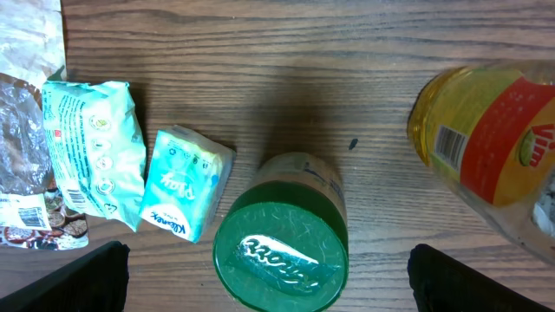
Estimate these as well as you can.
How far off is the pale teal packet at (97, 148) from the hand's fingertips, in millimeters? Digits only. 168
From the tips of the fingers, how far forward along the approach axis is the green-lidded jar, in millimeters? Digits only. 26
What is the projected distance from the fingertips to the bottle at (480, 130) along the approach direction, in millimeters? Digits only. 28
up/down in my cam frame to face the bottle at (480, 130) up
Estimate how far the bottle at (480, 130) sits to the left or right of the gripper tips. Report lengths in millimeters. 78 right
